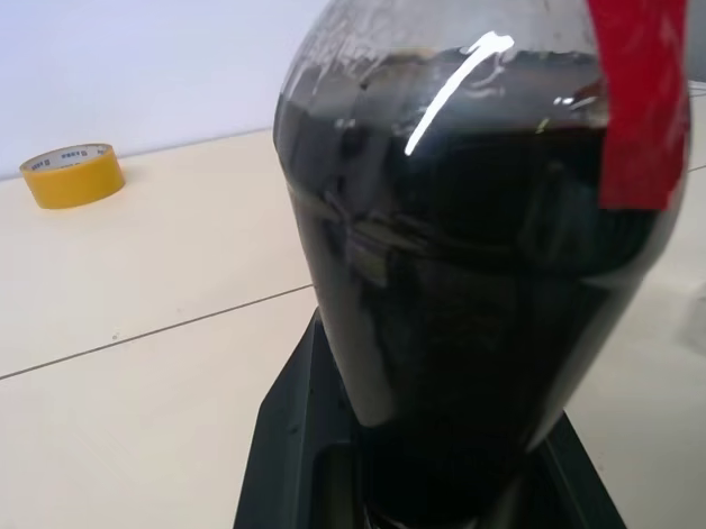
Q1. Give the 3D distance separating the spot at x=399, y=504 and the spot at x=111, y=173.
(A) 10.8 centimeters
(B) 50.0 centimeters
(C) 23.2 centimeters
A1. (B) 50.0 centimeters

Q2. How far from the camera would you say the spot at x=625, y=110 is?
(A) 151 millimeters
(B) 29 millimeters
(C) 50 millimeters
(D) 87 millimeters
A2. (D) 87 millimeters

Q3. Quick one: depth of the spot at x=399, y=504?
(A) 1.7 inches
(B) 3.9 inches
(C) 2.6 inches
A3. (C) 2.6 inches

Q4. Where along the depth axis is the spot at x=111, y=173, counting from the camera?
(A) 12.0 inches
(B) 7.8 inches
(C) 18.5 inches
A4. (C) 18.5 inches

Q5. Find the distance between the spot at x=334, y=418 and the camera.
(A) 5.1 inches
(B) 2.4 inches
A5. (B) 2.4 inches

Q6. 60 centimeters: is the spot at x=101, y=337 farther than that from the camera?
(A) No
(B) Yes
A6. (A) No

